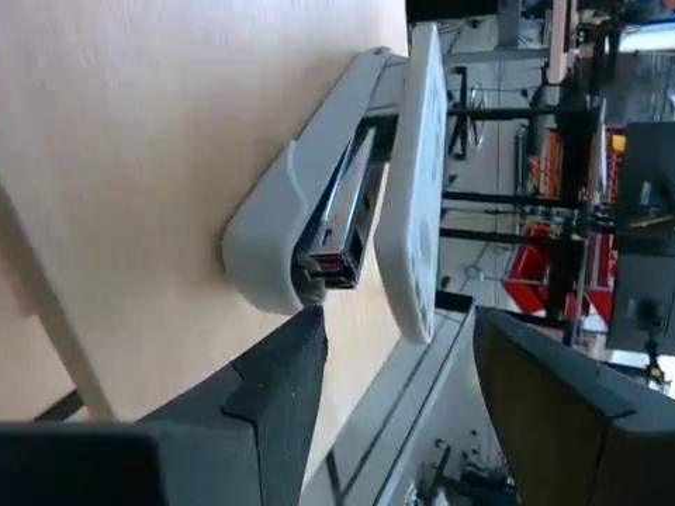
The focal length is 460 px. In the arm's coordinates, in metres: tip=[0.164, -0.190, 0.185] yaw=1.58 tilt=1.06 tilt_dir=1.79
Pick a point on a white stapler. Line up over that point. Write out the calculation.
White stapler: pixel (296, 239)
Where the gripper would land: (231, 294)
Error right in the picture ≈ -0.005 m, ignoring height (the point only appears right of the landing spot because of the viewpoint)
Error up in the picture ≈ 0.019 m
Picture right, in the arm's axes = (cos(yaw), sin(yaw)) = (cos(1.58), sin(1.58)) = (-0.009, 1.000)
Picture up, in the arm's axes = (-sin(yaw), cos(yaw)) = (-1.000, -0.009)
Move = error right * picture right + error up * picture up = -0.005 * (-0.009, 1.000) + 0.019 * (-1.000, -0.009) = (-0.019, -0.005) m
New position = tip + move = (0.164, -0.190) + (-0.019, -0.005) = (0.145, -0.195) m
Length of the move = sqrt((-0.019)^2 + (-0.005)^2) = 0.01965 m
Lined up already (within 0.02 m)? 0.01965 < 0.02, so yes
